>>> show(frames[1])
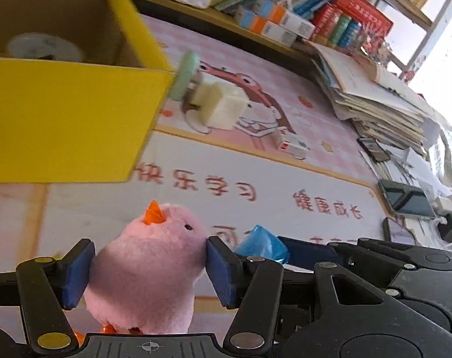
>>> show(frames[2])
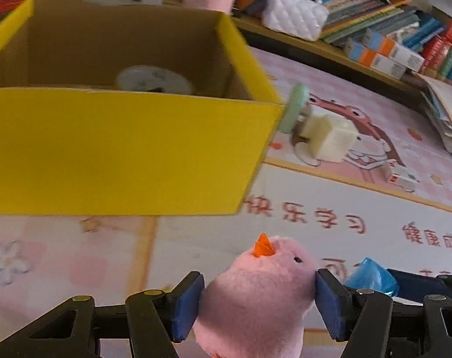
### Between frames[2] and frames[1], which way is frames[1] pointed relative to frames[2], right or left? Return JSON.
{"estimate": "right"}

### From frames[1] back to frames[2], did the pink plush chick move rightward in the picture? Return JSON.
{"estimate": "yes"}

